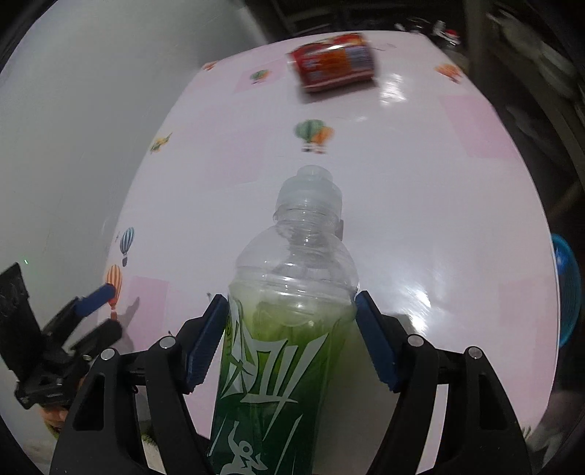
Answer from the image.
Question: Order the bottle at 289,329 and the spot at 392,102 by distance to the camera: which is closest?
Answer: bottle at 289,329

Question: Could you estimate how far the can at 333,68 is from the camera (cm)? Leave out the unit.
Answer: 18.2

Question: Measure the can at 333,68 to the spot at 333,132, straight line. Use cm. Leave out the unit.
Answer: 7.8

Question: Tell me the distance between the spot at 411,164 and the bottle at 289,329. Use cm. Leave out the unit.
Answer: 15.7

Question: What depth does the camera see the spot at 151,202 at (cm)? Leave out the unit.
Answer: 28.4

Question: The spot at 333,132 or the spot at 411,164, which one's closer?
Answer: spot at 411,164

